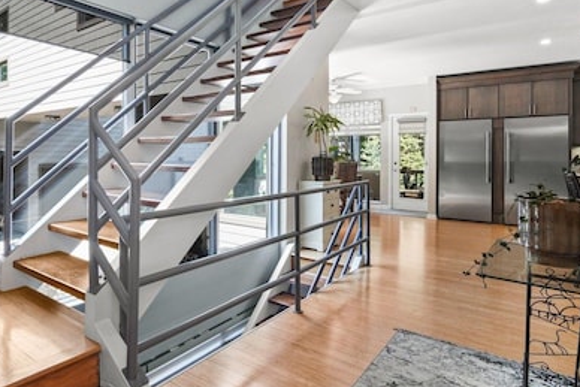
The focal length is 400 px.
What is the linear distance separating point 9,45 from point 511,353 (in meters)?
3.80

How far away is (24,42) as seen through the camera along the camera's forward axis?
2573 millimetres

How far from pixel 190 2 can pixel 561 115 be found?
5940 millimetres

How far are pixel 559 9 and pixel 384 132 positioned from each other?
14.0ft

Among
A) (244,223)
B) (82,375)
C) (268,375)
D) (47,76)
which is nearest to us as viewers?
(82,375)

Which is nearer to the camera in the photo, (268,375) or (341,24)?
(268,375)

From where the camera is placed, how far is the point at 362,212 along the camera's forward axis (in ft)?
12.9

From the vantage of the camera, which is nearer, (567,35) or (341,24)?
(341,24)

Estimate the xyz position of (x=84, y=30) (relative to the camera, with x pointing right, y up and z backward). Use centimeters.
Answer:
(-167, 132, -293)

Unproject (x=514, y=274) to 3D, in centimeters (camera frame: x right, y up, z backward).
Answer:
(74, -26, -149)

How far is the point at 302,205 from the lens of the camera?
206 inches

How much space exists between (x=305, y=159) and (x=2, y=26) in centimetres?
369

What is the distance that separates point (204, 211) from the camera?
216 centimetres

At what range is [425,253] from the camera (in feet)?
16.7

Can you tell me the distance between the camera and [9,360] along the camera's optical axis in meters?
1.59

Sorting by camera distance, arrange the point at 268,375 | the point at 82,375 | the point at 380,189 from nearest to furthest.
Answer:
1. the point at 82,375
2. the point at 268,375
3. the point at 380,189

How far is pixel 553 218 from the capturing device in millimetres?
1672

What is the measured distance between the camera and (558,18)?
460 cm

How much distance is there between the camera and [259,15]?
2738mm

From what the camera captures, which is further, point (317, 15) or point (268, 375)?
point (317, 15)

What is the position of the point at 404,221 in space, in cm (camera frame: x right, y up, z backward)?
(193, -45, -734)

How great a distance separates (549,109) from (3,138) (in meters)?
7.39

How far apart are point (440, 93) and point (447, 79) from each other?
262 millimetres
